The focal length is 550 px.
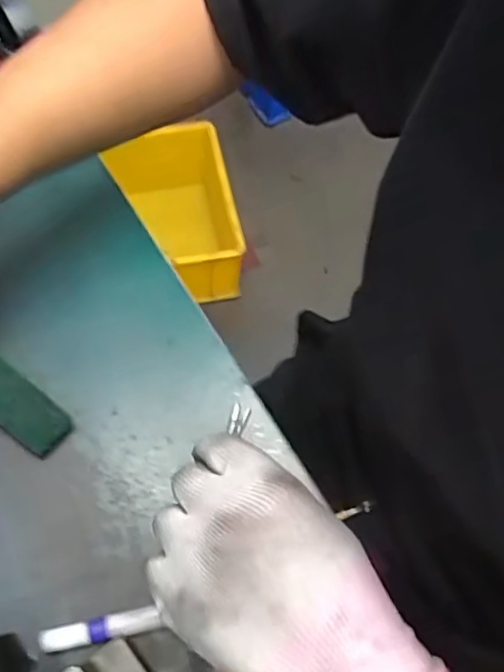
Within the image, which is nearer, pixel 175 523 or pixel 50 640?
pixel 175 523

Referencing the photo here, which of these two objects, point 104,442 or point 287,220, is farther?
point 287,220

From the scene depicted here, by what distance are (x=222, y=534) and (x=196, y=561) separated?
0.020 m

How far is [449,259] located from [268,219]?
1066 millimetres

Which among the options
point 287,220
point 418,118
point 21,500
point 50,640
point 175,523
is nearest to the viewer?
point 175,523

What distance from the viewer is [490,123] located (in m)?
0.247

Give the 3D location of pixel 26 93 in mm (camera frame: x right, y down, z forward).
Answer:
(-129, -132, 343)

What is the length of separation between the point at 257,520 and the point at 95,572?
18.2cm

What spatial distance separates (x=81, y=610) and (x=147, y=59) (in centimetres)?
34.6

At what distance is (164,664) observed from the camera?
32.5 cm

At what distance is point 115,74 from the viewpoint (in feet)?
1.192

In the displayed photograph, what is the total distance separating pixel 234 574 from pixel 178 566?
1.27 inches

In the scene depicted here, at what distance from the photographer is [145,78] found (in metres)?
0.376

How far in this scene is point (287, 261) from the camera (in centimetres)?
136.4

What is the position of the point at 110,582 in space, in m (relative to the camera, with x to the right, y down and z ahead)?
(-0.095, 0.166, 0.341)

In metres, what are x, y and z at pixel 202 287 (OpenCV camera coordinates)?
(-0.111, -0.087, 1.239)

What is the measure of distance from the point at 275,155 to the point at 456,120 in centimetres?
105.8

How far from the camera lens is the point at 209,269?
118.4cm

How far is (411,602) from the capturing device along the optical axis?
0.403 meters

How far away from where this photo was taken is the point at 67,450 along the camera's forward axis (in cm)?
38.2

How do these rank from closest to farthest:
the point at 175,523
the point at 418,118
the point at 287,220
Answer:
1. the point at 175,523
2. the point at 418,118
3. the point at 287,220

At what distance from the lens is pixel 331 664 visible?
7.88 inches
